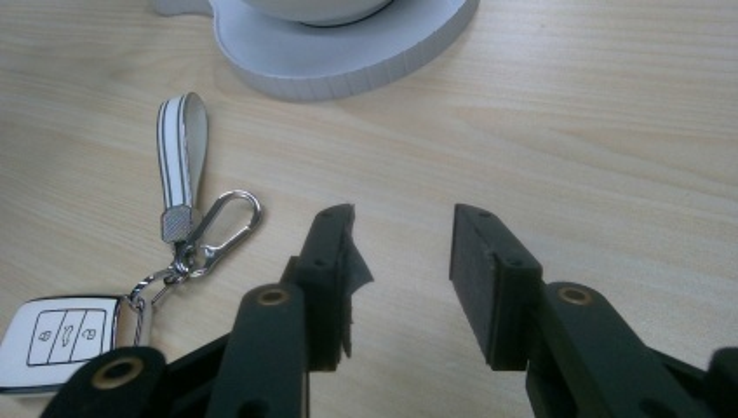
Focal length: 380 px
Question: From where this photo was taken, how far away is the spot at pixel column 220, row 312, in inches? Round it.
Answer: 6

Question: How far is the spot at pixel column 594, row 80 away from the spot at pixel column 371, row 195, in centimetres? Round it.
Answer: 12

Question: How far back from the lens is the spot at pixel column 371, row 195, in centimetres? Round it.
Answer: 17

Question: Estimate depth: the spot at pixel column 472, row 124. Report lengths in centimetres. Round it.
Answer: 18

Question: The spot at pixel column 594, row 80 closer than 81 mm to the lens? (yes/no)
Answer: no

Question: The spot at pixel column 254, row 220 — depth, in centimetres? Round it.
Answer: 17

